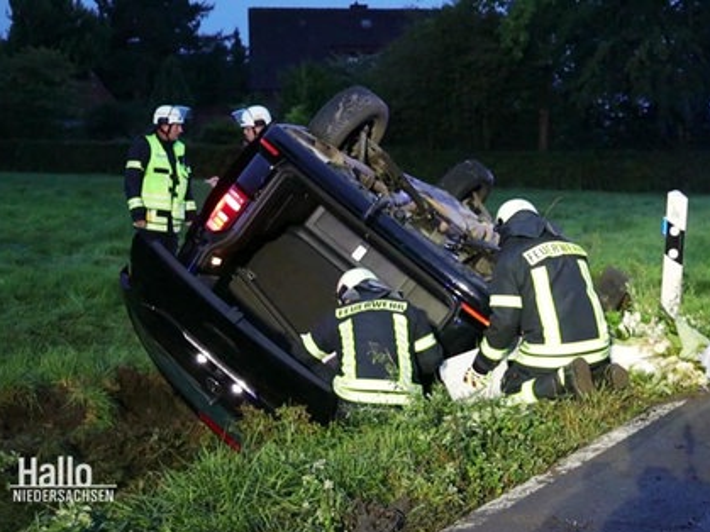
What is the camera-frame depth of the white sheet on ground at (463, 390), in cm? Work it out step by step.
Edge pixels: (439, 369), (506, 369)
Physical size across the line of sight: about 34.4 cm
Size in the image = 506 - 439 = 67 px
Focal length: about 1270 px
Distance from the camera = focal length * physical size / size in the image = 1270 * 34.4 / 67 = 652.1 cm
